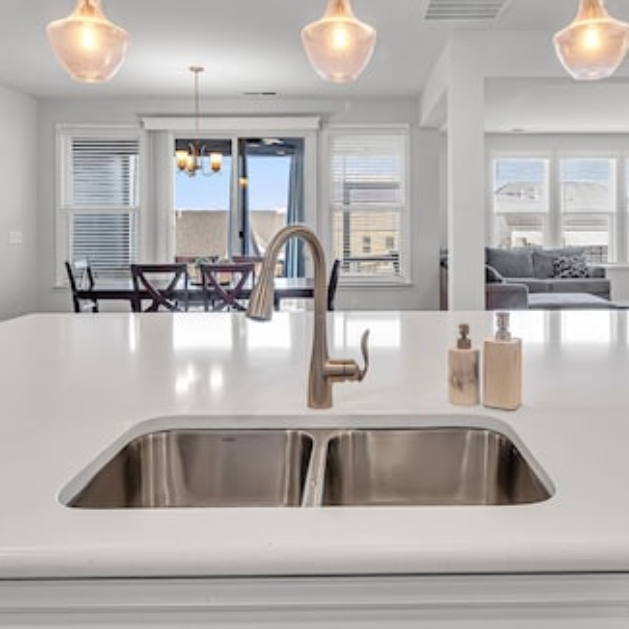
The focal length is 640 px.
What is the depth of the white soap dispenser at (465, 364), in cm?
110.0
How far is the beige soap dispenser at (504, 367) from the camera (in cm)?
106.5
